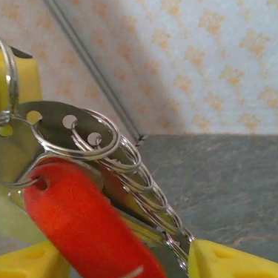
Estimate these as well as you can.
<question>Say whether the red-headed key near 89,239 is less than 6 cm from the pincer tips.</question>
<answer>Yes.</answer>
